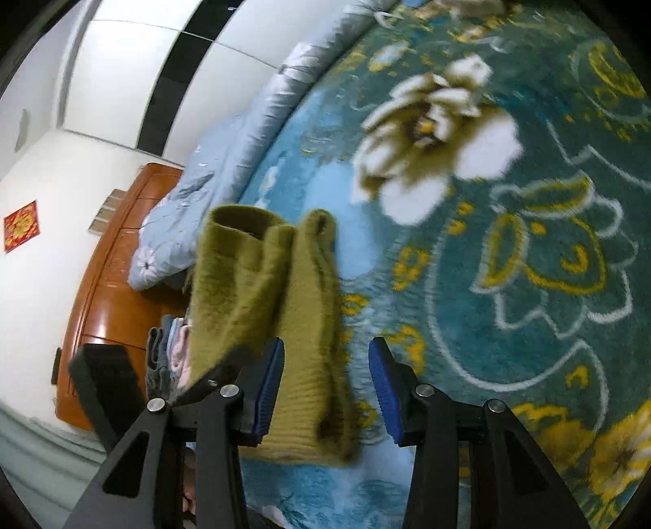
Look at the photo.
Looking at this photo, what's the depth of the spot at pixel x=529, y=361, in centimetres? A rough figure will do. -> About 7 cm.
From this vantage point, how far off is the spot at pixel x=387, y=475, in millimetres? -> Roughly 104 mm.
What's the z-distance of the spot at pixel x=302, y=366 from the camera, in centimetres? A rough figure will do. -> 15 cm, roughly.
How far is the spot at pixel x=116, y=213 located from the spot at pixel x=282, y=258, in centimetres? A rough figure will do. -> About 157 cm, straight-line.
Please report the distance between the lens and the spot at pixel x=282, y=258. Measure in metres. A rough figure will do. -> I'd say 0.20 m.
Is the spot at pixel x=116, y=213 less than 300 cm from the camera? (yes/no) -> yes
